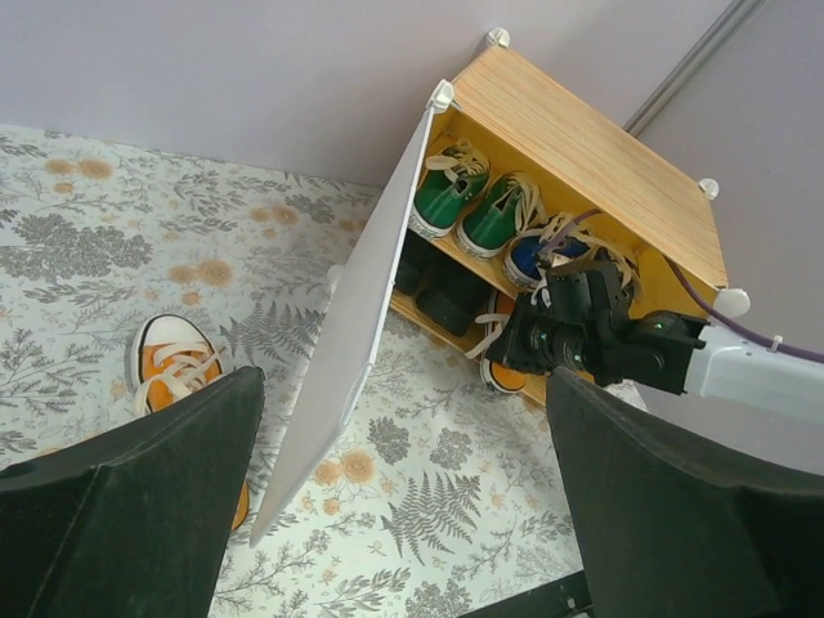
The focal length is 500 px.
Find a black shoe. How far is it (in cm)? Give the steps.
Pixel: (456, 296)
Endpoints: (434, 283), (476, 313)
Span in pixels = √((476 − 434)² + (313 − 283)²) = 52 px
Physical span ≈ 7.7 cm
Depth = focal length × physical span / span in pixels = 500 × 7.7 / 52 = 74.0 cm
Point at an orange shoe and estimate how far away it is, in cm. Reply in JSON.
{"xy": [175, 361], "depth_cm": 51.0}
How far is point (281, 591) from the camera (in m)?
0.474
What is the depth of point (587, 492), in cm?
11.5
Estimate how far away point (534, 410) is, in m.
0.779
